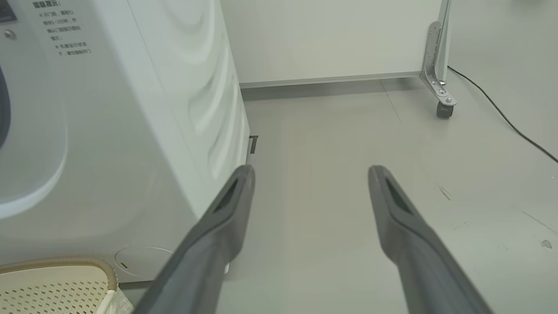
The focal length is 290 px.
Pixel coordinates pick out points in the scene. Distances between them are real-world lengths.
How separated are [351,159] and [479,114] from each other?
45.0cm

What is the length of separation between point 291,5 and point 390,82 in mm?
471

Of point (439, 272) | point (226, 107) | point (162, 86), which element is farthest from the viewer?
point (226, 107)

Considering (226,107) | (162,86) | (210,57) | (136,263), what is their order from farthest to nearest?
(226,107) → (210,57) → (136,263) → (162,86)

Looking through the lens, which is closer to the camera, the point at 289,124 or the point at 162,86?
the point at 162,86

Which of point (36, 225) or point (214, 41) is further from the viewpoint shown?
point (214, 41)

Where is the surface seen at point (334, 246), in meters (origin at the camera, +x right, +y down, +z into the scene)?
(0.109, 0.174, 0.560)

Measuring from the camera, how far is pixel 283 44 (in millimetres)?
868

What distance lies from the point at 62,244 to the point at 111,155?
0.697 feet

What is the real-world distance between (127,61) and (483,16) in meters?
1.878

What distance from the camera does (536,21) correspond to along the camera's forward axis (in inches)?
55.90

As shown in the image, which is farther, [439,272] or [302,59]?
[302,59]

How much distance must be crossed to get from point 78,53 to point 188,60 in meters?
0.182

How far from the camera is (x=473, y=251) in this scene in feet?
1.691

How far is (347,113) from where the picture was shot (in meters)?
0.917

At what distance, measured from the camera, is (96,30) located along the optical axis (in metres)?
0.252

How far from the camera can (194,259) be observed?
75mm

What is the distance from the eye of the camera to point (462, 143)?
75.5cm

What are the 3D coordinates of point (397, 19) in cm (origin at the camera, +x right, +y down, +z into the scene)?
(33.1, -38.9, 80.9)

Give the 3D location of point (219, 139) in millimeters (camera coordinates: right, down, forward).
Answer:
(-110, -32, 546)

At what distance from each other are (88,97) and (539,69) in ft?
4.616

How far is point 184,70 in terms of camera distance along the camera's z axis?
1.358ft

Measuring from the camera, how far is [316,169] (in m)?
0.736
